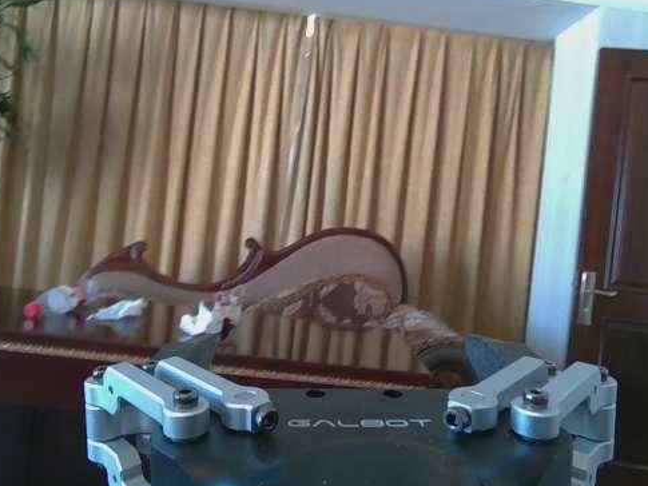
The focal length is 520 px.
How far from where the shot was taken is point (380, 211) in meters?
3.256

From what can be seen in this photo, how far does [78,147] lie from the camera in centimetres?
310.4

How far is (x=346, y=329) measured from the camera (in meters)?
1.416

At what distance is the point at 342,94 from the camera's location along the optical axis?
10.521 feet

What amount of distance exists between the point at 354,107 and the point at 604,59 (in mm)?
1395

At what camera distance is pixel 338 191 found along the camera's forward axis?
3.237 m

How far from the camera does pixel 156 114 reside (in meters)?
3.125

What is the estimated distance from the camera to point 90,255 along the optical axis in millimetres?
3141

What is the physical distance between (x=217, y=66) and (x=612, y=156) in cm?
220.8

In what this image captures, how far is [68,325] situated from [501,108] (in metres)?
2.914

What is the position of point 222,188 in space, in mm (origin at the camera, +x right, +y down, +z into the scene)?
(-616, -332, 3170)

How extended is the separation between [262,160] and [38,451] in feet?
6.705

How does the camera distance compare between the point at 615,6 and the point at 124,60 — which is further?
the point at 124,60

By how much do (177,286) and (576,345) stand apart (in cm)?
190.0

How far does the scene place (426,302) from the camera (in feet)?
10.776

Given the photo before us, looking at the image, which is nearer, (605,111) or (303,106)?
(605,111)

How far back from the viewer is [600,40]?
240.2cm

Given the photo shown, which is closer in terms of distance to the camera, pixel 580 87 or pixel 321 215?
pixel 580 87

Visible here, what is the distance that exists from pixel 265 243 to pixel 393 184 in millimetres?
870

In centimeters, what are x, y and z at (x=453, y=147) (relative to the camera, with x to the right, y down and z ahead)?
(80.8, -59.9, 325.3)

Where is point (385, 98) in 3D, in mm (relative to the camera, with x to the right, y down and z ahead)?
(383, -907, 3237)
